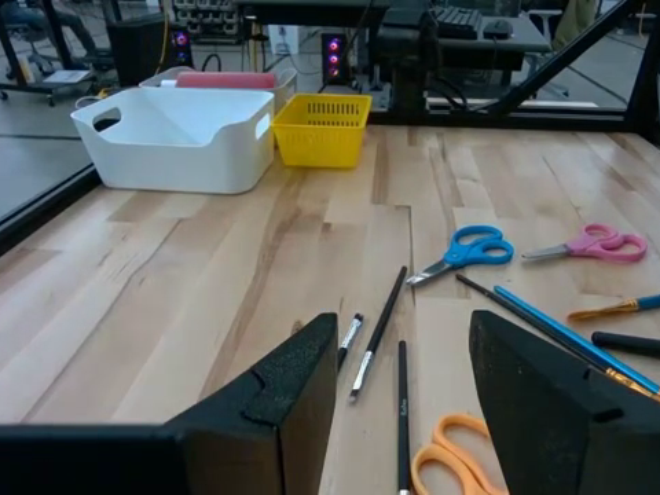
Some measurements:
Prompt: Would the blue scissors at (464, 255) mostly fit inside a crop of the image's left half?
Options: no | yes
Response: no

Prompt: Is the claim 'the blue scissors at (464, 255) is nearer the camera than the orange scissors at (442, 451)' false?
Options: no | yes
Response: yes

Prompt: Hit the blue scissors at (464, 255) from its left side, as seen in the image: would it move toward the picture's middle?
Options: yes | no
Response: no

